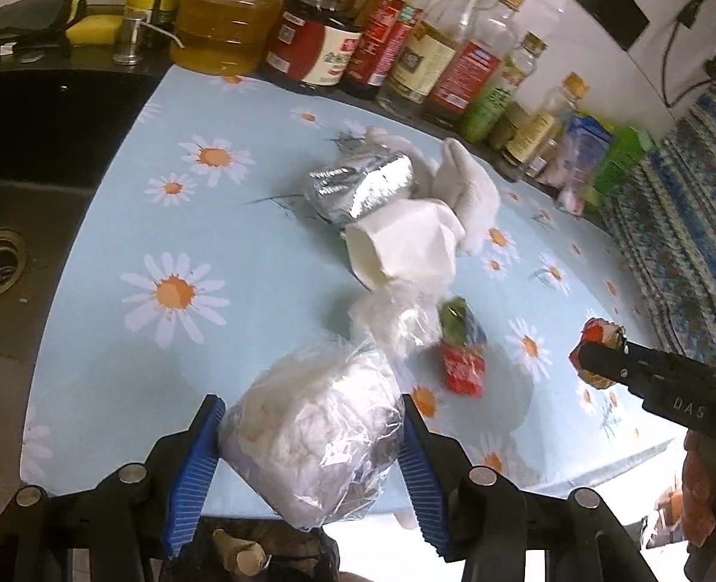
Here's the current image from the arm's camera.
(1) Looking at this photo, what's the depth of point (231, 187)? Roughly is fine.
Solution: ~0.27 m
(2) Tell which is farther away: point (205, 446) or point (354, 90).
Solution: point (354, 90)
(3) Give me the range from the camera to point (108, 144). Roughly is fine.
Solution: ~0.36 m
(4) Where along the depth axis is point (367, 321), counting from the camera? Roughly is fine.
Solution: ~0.22 m
(5) Point (544, 450) is how far from the camera? Roughly is fine.
Solution: ~0.27 m
(6) distance camera point (96, 437)
Roughly is fine.
Solution: ~0.14 m
(7) If you stretched a string from point (231, 187) straight to point (108, 144), how long would it be? Roughly is fine.
Solution: ~0.25 m
